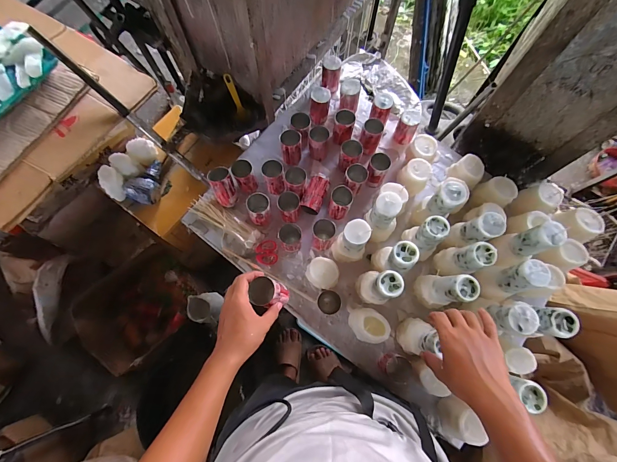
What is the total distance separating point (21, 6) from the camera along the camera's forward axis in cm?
71.6

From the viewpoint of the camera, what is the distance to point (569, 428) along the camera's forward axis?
2.433 feet

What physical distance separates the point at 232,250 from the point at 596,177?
5.445 feet

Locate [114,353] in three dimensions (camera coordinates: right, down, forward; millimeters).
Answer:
(-786, 498, 1223)

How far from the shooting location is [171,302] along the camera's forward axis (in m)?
1.29

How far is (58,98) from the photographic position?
0.65 m

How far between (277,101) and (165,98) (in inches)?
44.67

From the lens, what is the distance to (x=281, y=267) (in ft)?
2.44

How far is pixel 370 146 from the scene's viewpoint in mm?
781

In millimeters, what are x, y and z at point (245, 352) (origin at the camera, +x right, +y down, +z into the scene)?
(-97, 188, 466)

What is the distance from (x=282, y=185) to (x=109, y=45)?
0.98 m

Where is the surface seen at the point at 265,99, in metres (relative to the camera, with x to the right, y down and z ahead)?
(-0.109, -0.334, 0.768)

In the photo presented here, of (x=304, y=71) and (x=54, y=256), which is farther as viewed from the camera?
(x=54, y=256)

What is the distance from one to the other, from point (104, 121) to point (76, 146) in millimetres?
83

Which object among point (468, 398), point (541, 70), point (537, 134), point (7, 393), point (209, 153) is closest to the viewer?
point (468, 398)

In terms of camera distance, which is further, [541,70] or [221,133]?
[221,133]

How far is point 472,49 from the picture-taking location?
1.75 m

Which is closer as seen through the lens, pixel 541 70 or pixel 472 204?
pixel 541 70

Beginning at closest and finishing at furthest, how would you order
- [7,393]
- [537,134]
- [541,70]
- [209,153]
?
[541,70] < [537,134] < [209,153] < [7,393]

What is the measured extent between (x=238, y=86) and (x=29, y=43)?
0.44 meters

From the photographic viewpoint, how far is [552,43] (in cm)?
55.8

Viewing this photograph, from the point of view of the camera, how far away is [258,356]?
1227mm

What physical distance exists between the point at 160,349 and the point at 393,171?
1.02 m
